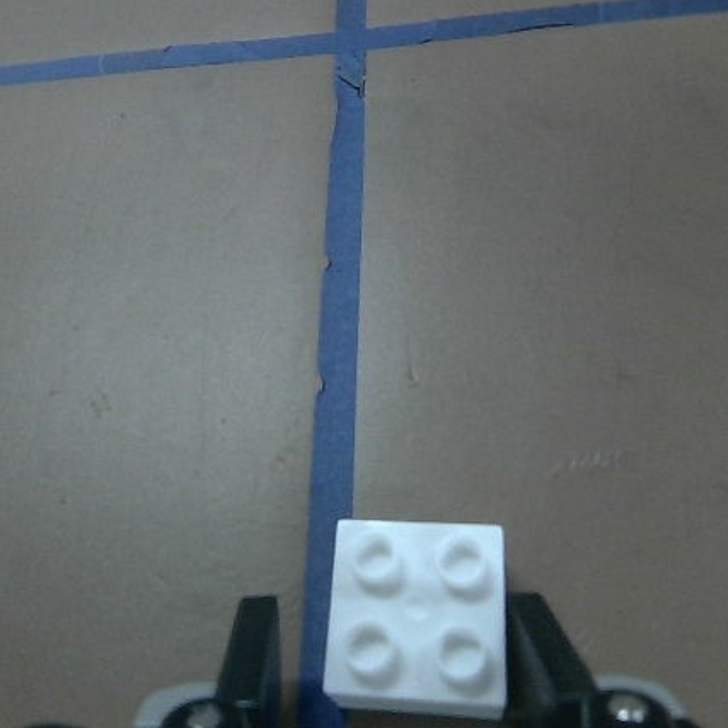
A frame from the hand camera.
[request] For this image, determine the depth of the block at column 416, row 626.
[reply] 5.5 inches
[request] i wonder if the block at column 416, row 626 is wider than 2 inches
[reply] no
